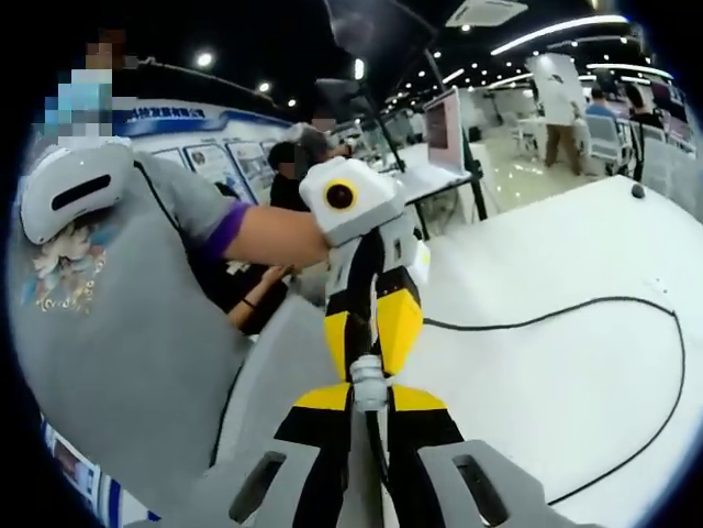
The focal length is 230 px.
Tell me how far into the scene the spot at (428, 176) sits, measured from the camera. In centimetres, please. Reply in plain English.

Depth: 67.4 centimetres.

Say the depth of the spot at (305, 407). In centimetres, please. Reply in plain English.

That's 7.8 centimetres.

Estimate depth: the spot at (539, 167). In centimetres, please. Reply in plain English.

The spot at (539, 167) sits about 283.3 centimetres away.

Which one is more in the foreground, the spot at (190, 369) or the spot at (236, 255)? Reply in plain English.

Looks like the spot at (190, 369).

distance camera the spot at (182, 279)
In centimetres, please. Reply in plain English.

That's 22.4 centimetres.

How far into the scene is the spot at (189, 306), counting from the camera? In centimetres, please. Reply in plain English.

It's about 22.0 centimetres away.

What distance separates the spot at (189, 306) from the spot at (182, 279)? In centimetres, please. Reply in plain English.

Roughly 3.5 centimetres.

